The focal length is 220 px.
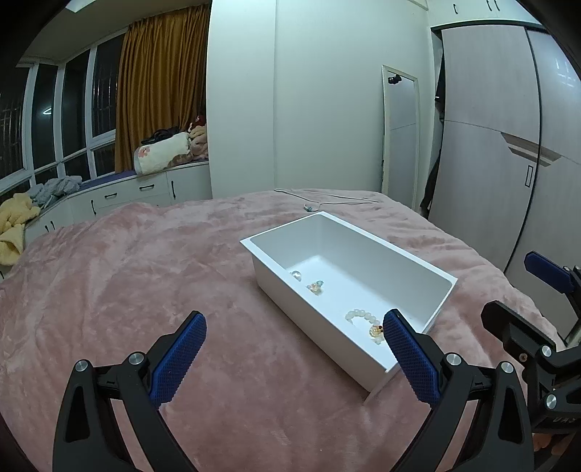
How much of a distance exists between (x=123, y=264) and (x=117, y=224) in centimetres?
19.0

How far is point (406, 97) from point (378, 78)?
11.64 inches

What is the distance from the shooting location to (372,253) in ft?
1.167

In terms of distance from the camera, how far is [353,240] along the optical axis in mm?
385

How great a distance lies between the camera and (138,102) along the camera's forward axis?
4.326 ft

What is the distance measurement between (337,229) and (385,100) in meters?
1.455

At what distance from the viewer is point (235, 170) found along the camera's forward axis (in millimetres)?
1220

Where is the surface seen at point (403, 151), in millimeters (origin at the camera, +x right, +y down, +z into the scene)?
(872, -779, 1469)

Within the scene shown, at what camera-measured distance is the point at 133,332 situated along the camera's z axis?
26.2cm

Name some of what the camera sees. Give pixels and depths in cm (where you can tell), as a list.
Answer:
- white bead bracelet (362, 315)
- pink bedspread (126, 276): 36.2 cm
- thin silver necklace (308, 207)
- white rectangular box (416, 261): 29.0 cm

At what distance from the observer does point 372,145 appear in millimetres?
1414

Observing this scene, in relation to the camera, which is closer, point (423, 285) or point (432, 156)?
point (423, 285)

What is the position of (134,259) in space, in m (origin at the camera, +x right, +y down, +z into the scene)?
(-0.359, 0.020, 0.414)

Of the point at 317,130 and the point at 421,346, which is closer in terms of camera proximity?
the point at 421,346

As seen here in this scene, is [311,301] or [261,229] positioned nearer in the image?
[311,301]

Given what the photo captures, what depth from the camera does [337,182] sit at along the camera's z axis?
149.1cm

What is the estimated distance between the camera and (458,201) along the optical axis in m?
1.382

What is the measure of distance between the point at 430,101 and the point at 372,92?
2.117ft
